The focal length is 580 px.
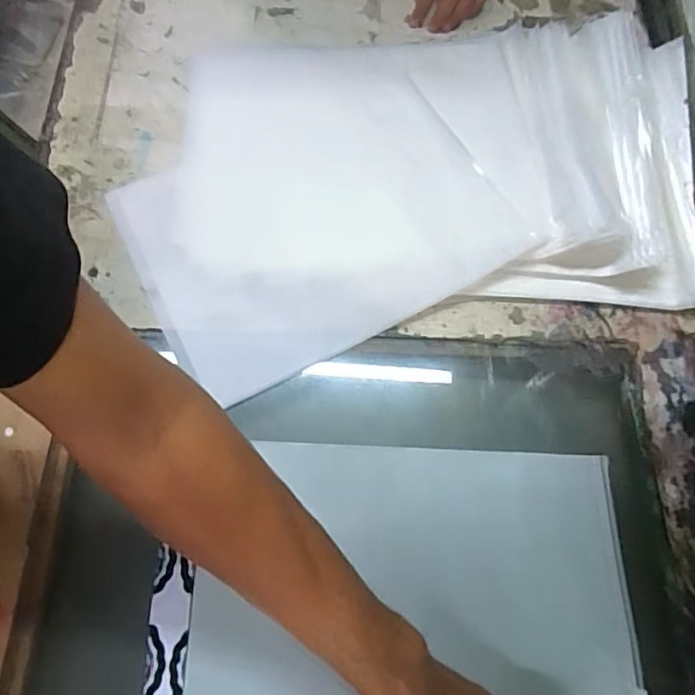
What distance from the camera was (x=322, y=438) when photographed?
20.60 inches

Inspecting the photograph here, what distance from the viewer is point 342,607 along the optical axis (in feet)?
1.22

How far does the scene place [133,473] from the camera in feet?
1.06

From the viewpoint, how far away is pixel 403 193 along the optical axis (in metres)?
0.60

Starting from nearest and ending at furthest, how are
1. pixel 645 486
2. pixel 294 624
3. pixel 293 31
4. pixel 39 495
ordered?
pixel 294 624 → pixel 39 495 → pixel 645 486 → pixel 293 31

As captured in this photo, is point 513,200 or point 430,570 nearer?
point 430,570

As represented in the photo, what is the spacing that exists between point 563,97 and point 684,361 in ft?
0.94

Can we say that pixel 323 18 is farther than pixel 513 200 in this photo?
Yes

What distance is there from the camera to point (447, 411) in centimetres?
54.6

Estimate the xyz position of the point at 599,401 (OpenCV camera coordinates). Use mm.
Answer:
(231, 48, 561)

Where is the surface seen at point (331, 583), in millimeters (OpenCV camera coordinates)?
(-11, 145, 369)

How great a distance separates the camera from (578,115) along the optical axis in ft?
1.93

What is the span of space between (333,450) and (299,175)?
292 millimetres

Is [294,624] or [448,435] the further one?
[448,435]

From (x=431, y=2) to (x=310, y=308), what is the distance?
42.0cm

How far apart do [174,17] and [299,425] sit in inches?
20.84

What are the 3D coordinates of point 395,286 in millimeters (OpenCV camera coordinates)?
(46, -61, 570)

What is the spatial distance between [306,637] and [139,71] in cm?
61.9

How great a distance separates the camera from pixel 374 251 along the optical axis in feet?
1.91

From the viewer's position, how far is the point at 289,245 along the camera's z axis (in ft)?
1.92

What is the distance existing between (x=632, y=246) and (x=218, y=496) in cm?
43.8

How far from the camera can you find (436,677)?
1.348ft

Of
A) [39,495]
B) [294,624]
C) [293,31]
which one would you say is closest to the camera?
[294,624]
